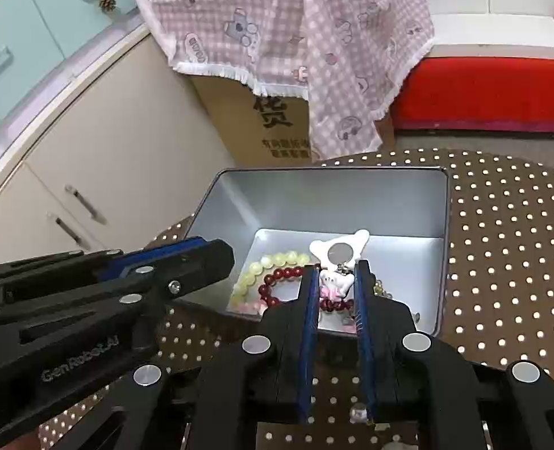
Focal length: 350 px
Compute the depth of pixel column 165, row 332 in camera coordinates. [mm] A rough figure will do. Approx. 251 mm
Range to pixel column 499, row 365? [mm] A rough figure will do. Approx. 153 mm
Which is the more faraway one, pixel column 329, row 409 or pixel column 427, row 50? Pixel column 427, row 50
